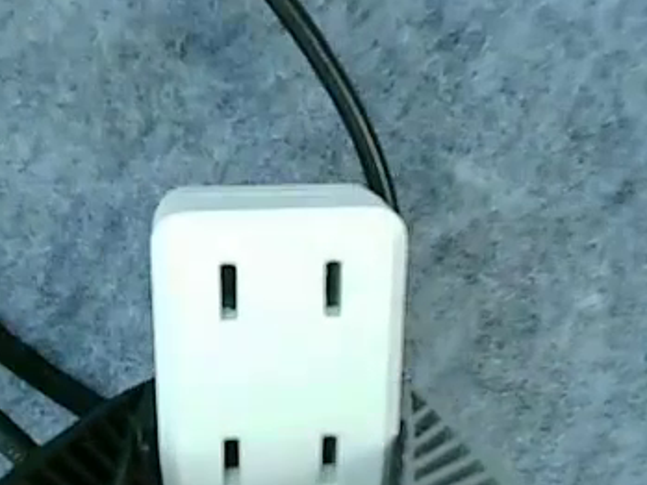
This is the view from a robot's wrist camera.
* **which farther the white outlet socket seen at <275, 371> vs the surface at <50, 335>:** surface at <50, 335>
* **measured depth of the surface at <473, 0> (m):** 0.128
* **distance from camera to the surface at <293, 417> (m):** 0.110
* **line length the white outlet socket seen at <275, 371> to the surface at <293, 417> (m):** 0.007
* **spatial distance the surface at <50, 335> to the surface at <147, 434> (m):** 0.037
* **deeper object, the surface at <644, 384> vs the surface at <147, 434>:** surface at <644, 384>
